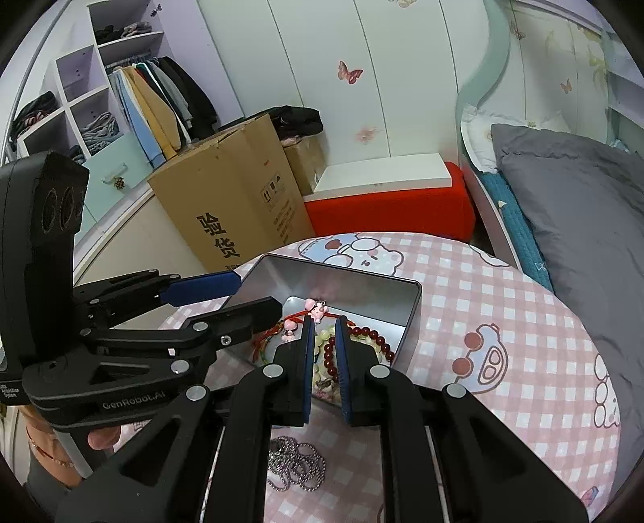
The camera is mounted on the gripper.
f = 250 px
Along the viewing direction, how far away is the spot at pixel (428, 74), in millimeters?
836 mm
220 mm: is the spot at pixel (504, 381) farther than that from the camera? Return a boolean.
false
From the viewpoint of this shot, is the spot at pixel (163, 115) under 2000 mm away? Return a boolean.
true
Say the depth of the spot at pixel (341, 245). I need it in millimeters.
301 mm
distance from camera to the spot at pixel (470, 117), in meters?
0.883 m
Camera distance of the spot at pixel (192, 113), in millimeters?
968 mm
